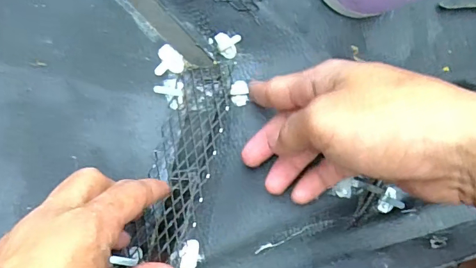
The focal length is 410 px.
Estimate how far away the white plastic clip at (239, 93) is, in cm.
32.1
